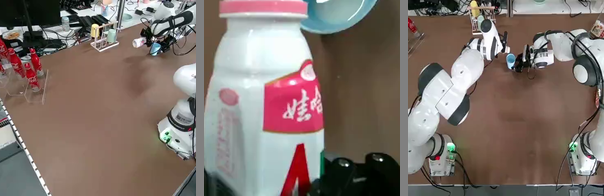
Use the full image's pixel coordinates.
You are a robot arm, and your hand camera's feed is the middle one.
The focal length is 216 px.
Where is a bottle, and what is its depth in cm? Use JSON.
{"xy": [263, 97], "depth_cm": 8.3}
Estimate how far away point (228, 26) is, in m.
0.096
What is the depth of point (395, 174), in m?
0.093
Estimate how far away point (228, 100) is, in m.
0.087
